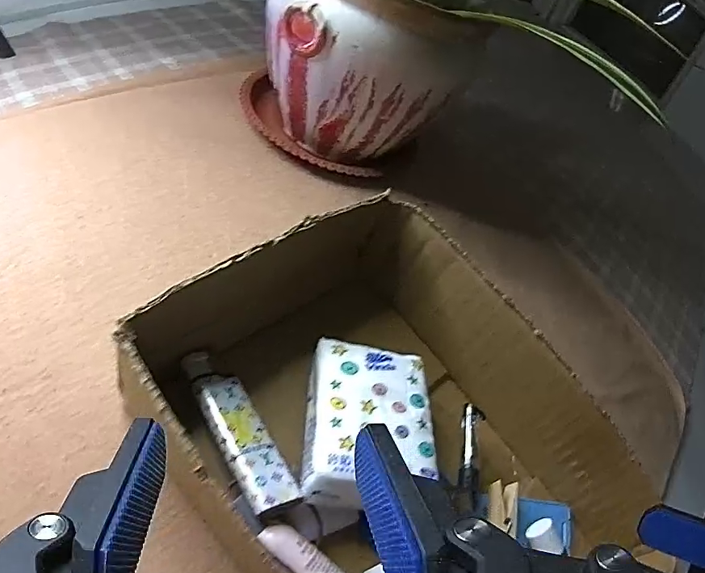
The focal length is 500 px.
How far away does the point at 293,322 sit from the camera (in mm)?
263

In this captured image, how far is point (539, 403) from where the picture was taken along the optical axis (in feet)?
0.824

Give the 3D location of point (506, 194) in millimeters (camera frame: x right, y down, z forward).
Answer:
(148, -86, 451)

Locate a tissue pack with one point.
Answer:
(367, 413)

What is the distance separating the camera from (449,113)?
512 millimetres

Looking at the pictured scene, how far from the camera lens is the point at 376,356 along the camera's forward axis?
23.3 centimetres

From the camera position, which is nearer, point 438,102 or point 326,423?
point 326,423

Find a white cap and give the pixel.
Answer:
(541, 532)

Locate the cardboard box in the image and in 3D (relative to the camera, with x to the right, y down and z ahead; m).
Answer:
(501,308), at (0.078, 0.011, 0.251)

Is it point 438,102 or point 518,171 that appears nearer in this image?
point 438,102

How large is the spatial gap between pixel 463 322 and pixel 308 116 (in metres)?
0.178

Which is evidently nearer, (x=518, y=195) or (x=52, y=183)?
(x=52, y=183)

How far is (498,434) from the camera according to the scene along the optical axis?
0.271 metres

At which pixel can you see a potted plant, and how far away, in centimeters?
(355, 82), 29.1 centimeters

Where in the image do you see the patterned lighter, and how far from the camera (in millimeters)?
(242, 445), 193 millimeters

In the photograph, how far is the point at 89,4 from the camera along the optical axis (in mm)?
419

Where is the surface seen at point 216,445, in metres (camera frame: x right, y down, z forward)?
(-0.059, 0.071, 0.206)

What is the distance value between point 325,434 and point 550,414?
0.131 m

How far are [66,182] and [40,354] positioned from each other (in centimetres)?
12.4

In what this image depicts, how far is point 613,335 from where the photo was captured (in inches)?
15.39

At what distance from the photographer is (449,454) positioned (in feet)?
0.832

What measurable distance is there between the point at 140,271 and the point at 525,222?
0.332m
